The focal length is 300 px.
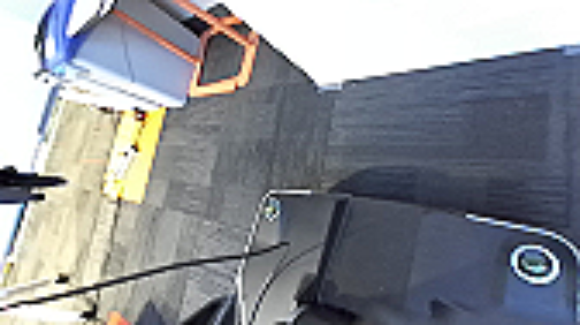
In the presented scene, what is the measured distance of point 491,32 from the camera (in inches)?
29.23

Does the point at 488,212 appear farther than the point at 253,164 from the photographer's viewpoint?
No

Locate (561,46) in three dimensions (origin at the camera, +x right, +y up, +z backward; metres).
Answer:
(0.692, 0.294, -0.741)

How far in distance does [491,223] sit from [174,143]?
155.8cm

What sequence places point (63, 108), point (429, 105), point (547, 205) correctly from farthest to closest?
point (63, 108)
point (429, 105)
point (547, 205)

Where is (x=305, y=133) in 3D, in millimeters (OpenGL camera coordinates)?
(92, 124, -1168)

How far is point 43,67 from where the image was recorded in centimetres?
139.5

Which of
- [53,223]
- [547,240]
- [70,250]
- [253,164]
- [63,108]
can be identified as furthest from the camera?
[63,108]

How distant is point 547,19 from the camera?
669mm

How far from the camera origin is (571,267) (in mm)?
441

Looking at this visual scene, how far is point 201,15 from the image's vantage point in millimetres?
1290

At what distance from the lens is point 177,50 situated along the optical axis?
1.589 metres

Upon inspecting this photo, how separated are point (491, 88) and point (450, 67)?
13.4cm

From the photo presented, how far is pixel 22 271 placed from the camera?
8.733 feet

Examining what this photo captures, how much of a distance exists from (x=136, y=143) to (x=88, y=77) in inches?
23.10

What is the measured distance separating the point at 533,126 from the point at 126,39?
1.638 m

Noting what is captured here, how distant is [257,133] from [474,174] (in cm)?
83.3

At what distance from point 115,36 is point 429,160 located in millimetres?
1465

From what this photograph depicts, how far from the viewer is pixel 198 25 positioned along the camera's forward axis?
1.867 m

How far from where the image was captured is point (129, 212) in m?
1.818

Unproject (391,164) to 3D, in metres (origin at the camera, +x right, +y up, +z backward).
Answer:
(0.342, 0.003, -0.937)

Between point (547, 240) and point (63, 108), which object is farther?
point (63, 108)

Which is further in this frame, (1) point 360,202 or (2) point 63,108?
(2) point 63,108
